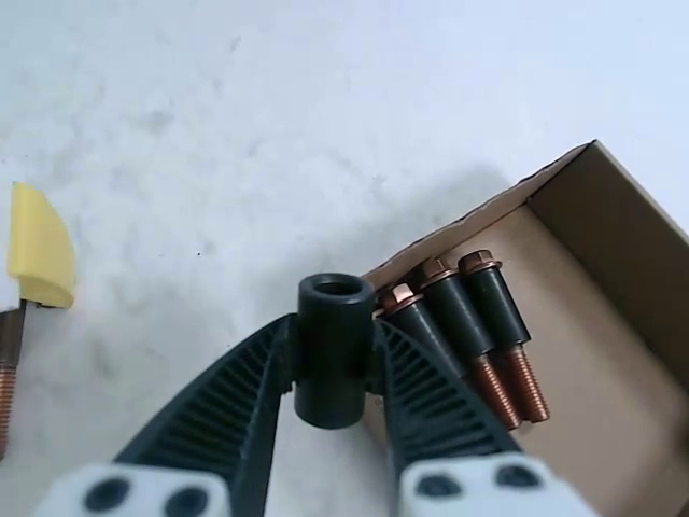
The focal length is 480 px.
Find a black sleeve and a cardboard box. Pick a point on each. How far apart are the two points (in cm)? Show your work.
Black sleeve: at (332, 354), depth ≈ 12.4 cm
Cardboard box: at (604, 248), depth ≈ 23.8 cm
Offset across the image ≈ 13.1 cm
Depth offset = 23.8 - 12.4 = 11.4 cm
Distance = √(offset across the image² + depth offset²) = √(13.1² + 11.4²) = 17.4 cm
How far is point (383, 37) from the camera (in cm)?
29.3
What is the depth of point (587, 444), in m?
0.211
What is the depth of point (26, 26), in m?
0.236
